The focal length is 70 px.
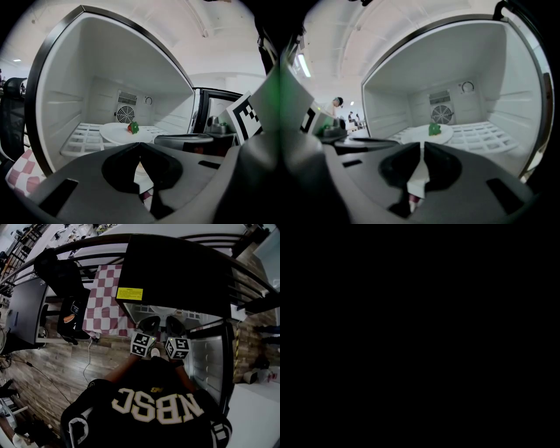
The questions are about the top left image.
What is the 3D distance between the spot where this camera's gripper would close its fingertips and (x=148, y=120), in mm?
277

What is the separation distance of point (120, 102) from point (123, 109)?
0.031 meters

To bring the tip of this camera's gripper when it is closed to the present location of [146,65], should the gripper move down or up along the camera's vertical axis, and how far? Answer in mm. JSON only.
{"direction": "up", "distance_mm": 161}

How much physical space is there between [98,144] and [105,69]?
0.203m

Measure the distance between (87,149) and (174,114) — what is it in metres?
0.320

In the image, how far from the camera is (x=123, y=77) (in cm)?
21.1

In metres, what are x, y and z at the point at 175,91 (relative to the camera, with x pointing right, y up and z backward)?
(0.145, 0.083, -0.247)

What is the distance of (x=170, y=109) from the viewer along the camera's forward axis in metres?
0.304

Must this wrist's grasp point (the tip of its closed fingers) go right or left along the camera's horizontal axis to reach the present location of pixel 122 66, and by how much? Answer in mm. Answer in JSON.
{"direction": "left", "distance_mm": 54}

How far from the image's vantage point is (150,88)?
28.0 cm

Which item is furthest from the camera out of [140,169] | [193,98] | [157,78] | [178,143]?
[140,169]

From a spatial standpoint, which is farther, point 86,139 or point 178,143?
point 86,139

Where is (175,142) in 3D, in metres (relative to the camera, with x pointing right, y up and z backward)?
(0.052, -0.047, -0.086)

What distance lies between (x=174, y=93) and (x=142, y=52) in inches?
9.05

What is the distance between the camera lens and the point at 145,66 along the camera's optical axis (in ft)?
0.461

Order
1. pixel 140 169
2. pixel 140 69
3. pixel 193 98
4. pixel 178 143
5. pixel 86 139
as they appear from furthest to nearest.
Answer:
pixel 140 169 → pixel 193 98 → pixel 140 69 → pixel 86 139 → pixel 178 143

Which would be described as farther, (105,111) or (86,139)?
(105,111)

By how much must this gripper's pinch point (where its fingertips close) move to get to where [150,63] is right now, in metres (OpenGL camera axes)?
(0.016, 0.159, -0.016)

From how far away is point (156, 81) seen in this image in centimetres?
20.5

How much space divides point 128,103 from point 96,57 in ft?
0.696

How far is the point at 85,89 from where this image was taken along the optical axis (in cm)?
17.7

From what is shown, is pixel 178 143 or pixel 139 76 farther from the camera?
pixel 139 76

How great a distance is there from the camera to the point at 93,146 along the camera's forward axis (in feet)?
0.329

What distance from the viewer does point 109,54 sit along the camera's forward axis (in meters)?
0.108

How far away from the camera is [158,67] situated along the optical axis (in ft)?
0.441

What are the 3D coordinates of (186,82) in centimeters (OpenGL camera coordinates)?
(14.2, 8.8, -16.6)

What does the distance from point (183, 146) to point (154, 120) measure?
0.299 m
